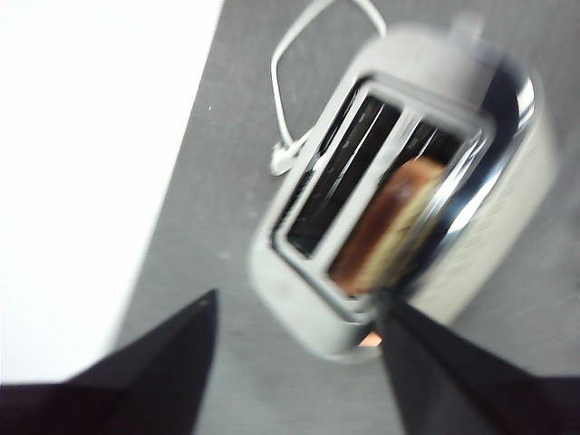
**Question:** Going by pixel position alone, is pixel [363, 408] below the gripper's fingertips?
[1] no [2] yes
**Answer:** [2]

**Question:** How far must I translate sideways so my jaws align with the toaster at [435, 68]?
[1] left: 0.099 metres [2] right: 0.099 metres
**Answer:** [2]

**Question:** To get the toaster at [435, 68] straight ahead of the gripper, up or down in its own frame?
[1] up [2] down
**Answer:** [1]

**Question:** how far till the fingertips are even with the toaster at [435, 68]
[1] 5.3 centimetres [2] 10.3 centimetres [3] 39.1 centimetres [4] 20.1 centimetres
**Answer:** [4]

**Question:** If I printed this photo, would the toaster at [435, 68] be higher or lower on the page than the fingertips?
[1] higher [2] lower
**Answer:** [1]

